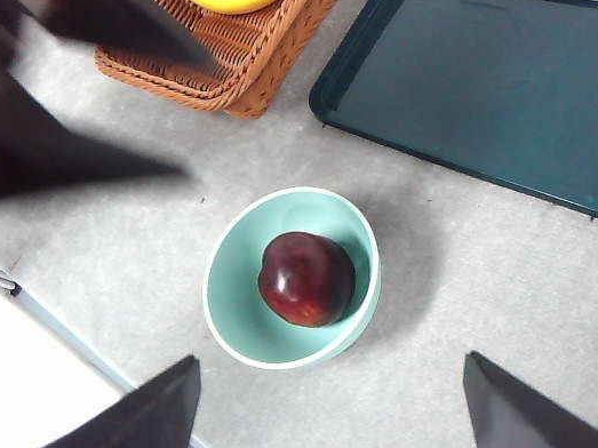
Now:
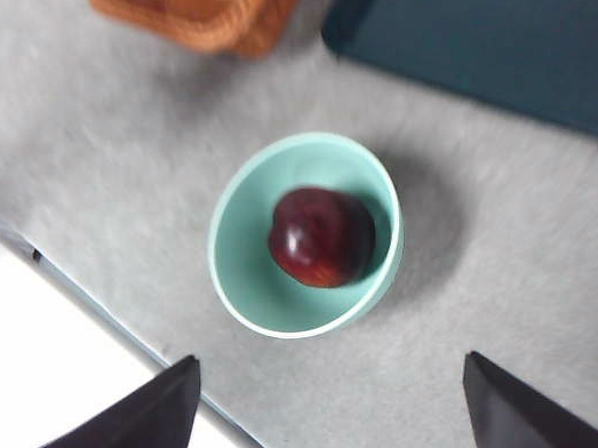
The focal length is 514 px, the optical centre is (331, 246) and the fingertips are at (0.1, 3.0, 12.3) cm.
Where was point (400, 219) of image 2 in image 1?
[379, 263]
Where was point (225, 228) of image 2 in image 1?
[217, 269]
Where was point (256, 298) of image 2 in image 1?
[245, 334]
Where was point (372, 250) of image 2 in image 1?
[352, 293]
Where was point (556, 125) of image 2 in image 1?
[512, 188]
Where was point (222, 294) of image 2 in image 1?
[213, 328]
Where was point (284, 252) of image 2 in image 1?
[273, 291]
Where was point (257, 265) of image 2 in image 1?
[247, 304]
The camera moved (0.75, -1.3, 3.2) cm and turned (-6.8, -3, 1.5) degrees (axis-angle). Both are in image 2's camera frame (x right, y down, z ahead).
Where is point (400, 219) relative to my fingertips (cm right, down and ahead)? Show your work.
In image 1: (379, 263)
Lens distortion: small
With the camera's turn undone = (379, 263) rotated by (6.8, 3, -1.5) degrees = (406, 200)
Disparity in y = 200 - 219 = -19 px
Pixels from centre = 200 - 246 = -46 px
Depth = (focal length · move down - pixels from centre · move ahead) / disparity = (514 · (-1.3) - (-46) · 3.2) / (-19) = (-668.2 - (-147.2)) / (-19) = -521 / (-19) = 27.4 cm
Right of the camera = (x - centre x) · depth / focal length = (400 - 331) · 27.4 / 514 = 3.7 cm
Down from the camera = (y - centre y) · depth / focal length = (219 - 246) · 27.4 / 514 = -1.4 cm
From the fingertips = (right, down, depth) - fingertips = (3.7, -1.4, 27.4) - (0.1, 3.0, 12.3) = (3.6, -4.4, 15.1) cm
If I closed now, would that point be between the fingertips? no
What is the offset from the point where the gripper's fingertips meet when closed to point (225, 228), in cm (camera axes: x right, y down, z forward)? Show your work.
In image 1: (217, 269)
Lens distortion: small
With the camera's turn undone = (217, 269) rotated by (6.8, 3, -1.5) degrees = (245, 211)
Disparity in x = 245 - 225 = 20 px
Pixels from centre = 245 - 331 = -86 px
Depth = (focal length · move right - pixels from centre · move ahead) / disparity = (514 · 0.75 - (-86) · 3.2) / 20 = (385.5 - (-275.2)) / 20 = 660.7 / 20 = 33.0 cm
Right of the camera = (x - centre x) · depth / focal length = (225 - 331) · 33.0 / 514 = -6.8 cm
Down from the camera = (y - centre y) · depth / focal length = (228 - 246) · 33.0 / 514 = -1.2 cm
From the fingertips = (right, down, depth) - fingertips = (-6.8, -1.2, 33.0) - (0.1, 3.0, 12.3) = (-6.9, -4.2, 20.7) cm
If I closed now, would that point be between the fingertips? no
